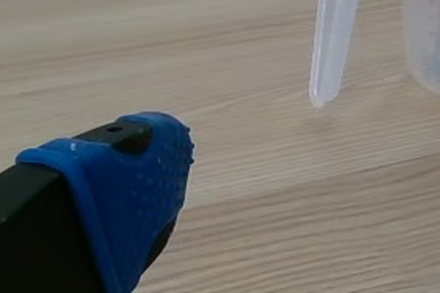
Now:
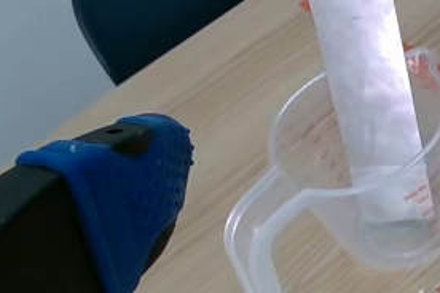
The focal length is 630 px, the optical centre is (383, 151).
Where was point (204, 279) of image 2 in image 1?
[266, 61]
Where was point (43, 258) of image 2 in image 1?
on the gripper
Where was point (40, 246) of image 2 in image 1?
on the gripper
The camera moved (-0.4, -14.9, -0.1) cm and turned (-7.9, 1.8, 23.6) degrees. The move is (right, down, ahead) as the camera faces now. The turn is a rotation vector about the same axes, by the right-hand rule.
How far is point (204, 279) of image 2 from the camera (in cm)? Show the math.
Same point in image 1: (266, 61)
Lens distortion: small
Without the rotation = (266, 61) rotated by (7.9, -1.8, -23.6) degrees = (198, 33)
Disparity in y = 33 - 279 = -246 px
Pixels from centre = 33 - 151 = -118 px
Depth = (focal length * move down - pixels from centre * move ahead) / disparity = (630 * (-14.9) - (-118) * (-0.1)) / (-246) = (-9387 - 11.8) / (-246) = -9398.8 / (-246) = 38.2 cm
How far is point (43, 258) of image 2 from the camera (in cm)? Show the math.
Same point in image 1: it moves with the camera, so can't triangulate
Depth by eye ≈ 8.1 cm
